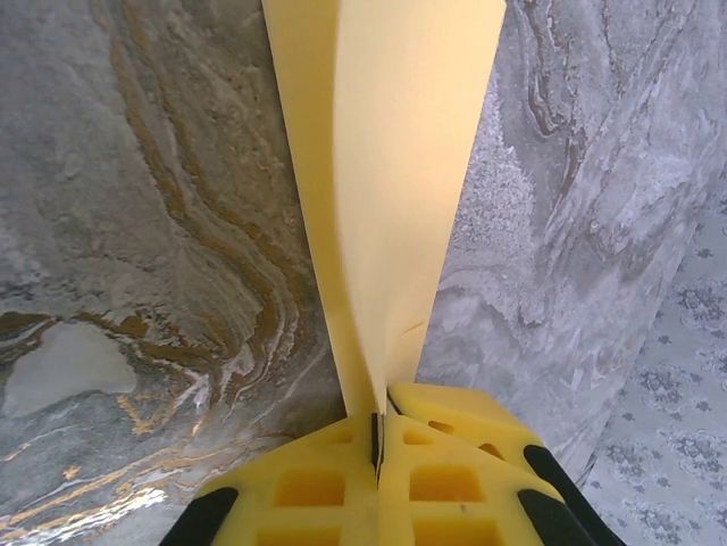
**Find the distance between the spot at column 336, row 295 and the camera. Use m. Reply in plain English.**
The spot at column 336, row 295 lies at roughly 0.111 m from the camera.

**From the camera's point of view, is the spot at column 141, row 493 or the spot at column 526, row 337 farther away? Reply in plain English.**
Looking at the spot at column 526, row 337 and the spot at column 141, row 493, the one further back is the spot at column 526, row 337.

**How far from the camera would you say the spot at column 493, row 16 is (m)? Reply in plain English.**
The estimated depth of the spot at column 493, row 16 from the camera is 0.126 m.

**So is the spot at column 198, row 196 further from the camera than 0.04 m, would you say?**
Yes.

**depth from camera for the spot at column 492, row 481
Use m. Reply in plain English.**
Seen from the camera, the spot at column 492, row 481 lies at a depth of 0.064 m.

